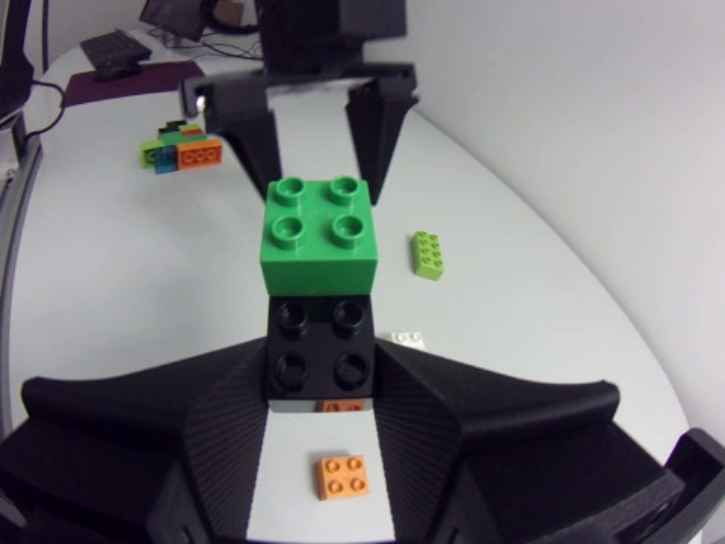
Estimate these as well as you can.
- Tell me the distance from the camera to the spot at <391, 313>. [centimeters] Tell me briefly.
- Roughly 35.4 cm from the viewpoint.
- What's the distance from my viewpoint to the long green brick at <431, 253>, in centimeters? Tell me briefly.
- Close to 41.3 cm.
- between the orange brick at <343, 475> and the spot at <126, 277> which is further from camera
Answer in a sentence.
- It would be the spot at <126, 277>.
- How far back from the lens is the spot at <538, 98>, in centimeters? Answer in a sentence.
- I'd estimate 59.5 cm.
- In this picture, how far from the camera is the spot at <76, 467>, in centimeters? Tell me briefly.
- Depth: 2.6 cm.
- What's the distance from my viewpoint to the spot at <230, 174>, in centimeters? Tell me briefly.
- Roughly 42.4 cm from the viewpoint.
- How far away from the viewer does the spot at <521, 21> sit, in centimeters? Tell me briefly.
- About 54.4 cm from the camera.
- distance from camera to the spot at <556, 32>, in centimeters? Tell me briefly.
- Approximately 49.3 cm.
